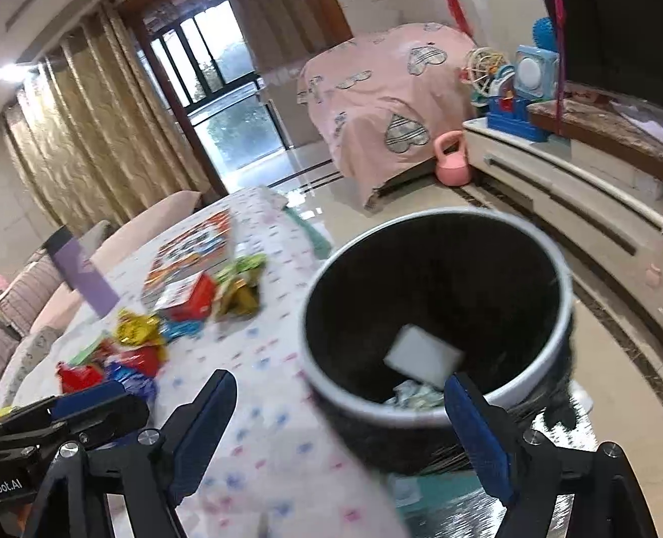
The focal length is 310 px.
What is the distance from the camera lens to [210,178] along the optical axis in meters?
2.27

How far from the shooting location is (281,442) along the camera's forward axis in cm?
18.3

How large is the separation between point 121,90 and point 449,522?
2735 mm

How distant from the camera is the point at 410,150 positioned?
4.355 ft

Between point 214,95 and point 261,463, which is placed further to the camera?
point 214,95

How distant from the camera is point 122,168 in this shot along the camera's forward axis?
6.400 ft

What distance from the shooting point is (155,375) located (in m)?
0.29

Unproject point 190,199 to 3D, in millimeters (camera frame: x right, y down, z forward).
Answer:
(-992, -501, 1985)

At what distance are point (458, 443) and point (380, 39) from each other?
2.01 m

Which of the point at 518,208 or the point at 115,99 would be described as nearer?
the point at 518,208

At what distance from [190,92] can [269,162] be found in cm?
141.1

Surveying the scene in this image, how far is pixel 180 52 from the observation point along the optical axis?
2732 mm

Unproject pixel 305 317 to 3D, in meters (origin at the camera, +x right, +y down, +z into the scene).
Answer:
(-0.020, 0.037, 0.237)

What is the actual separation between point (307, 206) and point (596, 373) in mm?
1689

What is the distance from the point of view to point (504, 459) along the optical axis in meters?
0.06

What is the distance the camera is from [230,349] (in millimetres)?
281

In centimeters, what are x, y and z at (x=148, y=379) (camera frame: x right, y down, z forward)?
(-19.3, 11.2, 26.9)

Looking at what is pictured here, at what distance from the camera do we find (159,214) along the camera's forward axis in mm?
1691

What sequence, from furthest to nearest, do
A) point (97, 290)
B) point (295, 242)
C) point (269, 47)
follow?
1. point (269, 47)
2. point (97, 290)
3. point (295, 242)

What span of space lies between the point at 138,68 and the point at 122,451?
253.6cm

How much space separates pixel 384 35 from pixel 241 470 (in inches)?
81.54

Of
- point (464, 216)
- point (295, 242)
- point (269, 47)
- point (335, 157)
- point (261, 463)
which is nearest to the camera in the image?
point (261, 463)

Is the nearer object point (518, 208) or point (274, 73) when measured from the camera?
point (518, 208)
